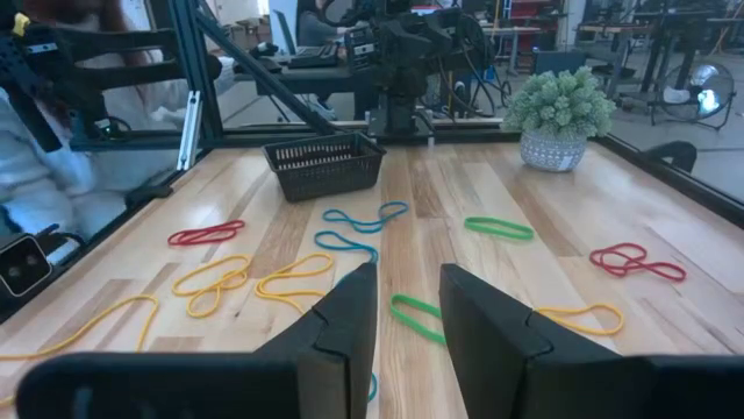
**I want to know how far the small black slatted plastic bin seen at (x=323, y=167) is from the camera.
A. 27.8 cm
B. 49.2 cm**
B.

**My fingers vs the small black slatted plastic bin: how far apart, left to right?
A. right: 7.7 cm
B. left: 7.7 cm**
B.

